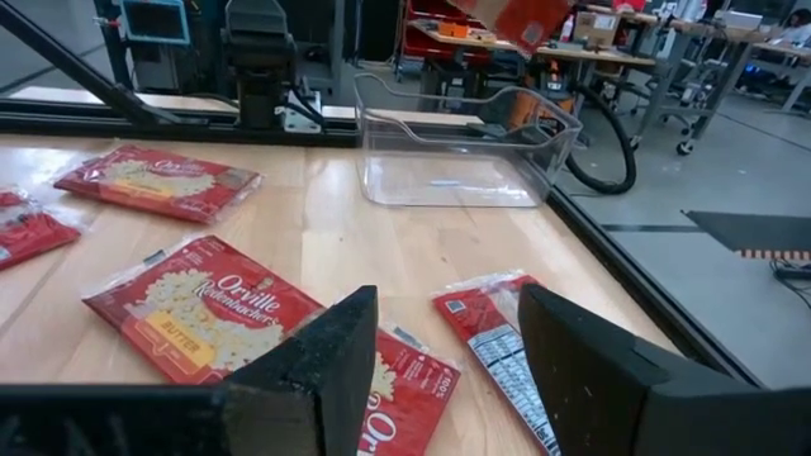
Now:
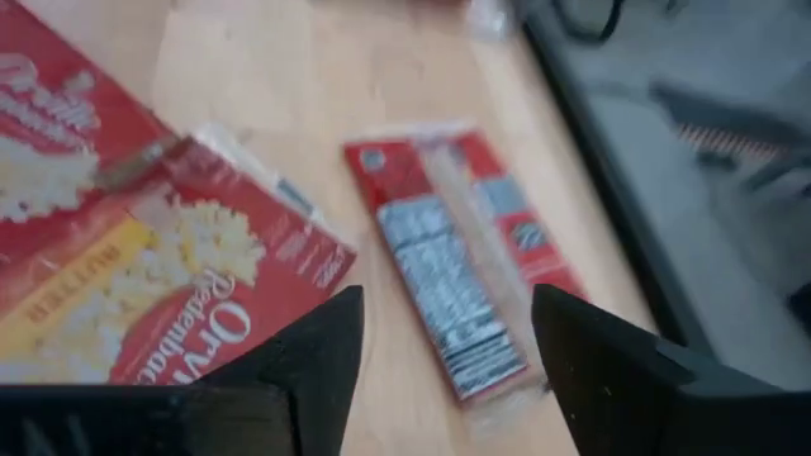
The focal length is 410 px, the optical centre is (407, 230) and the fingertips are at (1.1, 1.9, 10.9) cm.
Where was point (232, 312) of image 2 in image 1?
[381, 419]
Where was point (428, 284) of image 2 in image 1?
[519, 389]
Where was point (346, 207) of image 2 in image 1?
[444, 341]
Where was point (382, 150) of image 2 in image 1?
[460, 298]
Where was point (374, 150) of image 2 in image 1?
[454, 299]
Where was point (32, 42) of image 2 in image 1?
[238, 265]
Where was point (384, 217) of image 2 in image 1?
[473, 344]
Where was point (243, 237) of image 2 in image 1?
[380, 367]
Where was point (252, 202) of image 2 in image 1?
[381, 343]
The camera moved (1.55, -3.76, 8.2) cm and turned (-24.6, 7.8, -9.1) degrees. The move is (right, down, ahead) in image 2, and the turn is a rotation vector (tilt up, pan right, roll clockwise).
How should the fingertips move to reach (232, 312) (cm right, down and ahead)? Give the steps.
Same point in image 1: (381, 419)
Lens distortion: small
Without the rotation = (381, 419) rotated by (24.6, -7.8, 9.1) degrees = (314, 223)
Parallax in y = 223 − 312 = -89 px
Pixels from centre = 223 − 230 = -7 px
Depth = (focal length × move down − pixels from centre × move ahead) / parallax = (410 × (-3.76) − (-7) × 8.2) / (-89) = (-1541.6 − (-57.4)) / (-89) = -1484.2 / (-89) = 16.7 cm
Right of the camera = (x − centre x) × depth / focal length = (232 − 407) × 16.7 / 410 = -7.1 cm
Down from the camera = (y − centre y) × depth / focal length = (312 − 230) × 16.7 / 410 = 3.3 cm
Offset = (right, down, depth) − fingertips = (-7.1, 3.3, 16.7) − (1.1, 1.9, 10.9) = (-8.2, 1.4, 5.8) cm
Would the fingertips close on that exact spot? no
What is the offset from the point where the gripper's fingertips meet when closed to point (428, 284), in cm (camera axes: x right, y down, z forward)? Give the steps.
Same point in image 1: (519, 389)
Lens distortion: small
Without the rotation = (519, 389) rotated by (24.6, -7.8, 9.1) degrees = (444, 214)
Parallax in y = 214 − 284 = -70 px
Pixels from centre = 214 − 230 = -16 px
Depth = (focal length × move down − pixels from centre × move ahead) / parallax = (410 × (-3.76) − (-16) × 8.2) / (-70) = (-1541.6 − (-131.2)) / (-70) = -1410.4 / (-70) = 20.1 cm
Right of the camera = (x − centre x) × depth / focal length = (428 − 407) × 20.1 / 410 = 1.0 cm
Down from the camera = (y − centre y) × depth / focal length = (284 − 230) × 20.1 / 410 = 2.6 cm
Offset = (right, down, depth) − fingertips = (1.0, 2.6, 20.1) − (1.1, 1.9, 10.9) = (-0.1, 0.7, 9.2) cm
Would the fingertips close on that exact spot? no
